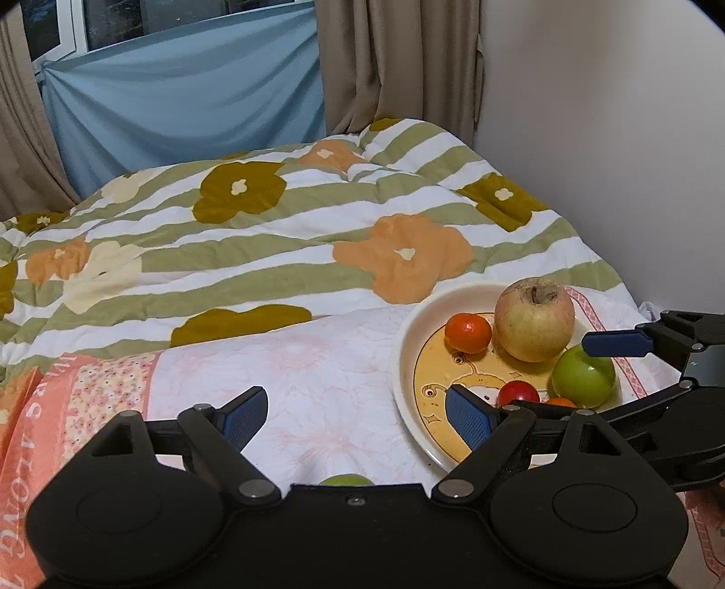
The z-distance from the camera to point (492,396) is 0.249 meters.
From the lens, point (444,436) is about 0.229 meters away.
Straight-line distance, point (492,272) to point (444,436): 0.474 meters.
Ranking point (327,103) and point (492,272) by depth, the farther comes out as point (327,103).
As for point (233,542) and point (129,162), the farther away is point (129,162).
